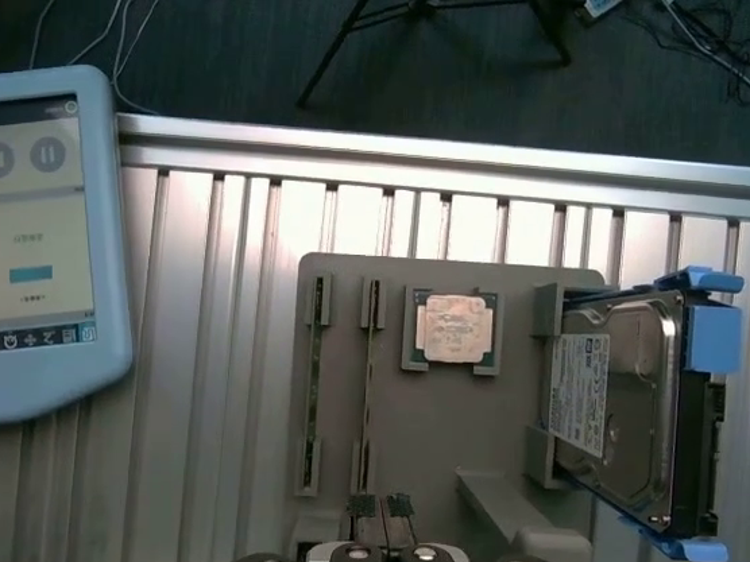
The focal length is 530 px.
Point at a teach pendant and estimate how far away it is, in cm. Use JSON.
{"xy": [6, 243], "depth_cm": 34.5}
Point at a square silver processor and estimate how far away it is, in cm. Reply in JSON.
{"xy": [455, 329], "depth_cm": 34.5}
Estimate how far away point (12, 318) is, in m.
0.34
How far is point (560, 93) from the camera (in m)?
1.18
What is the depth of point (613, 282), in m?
0.36
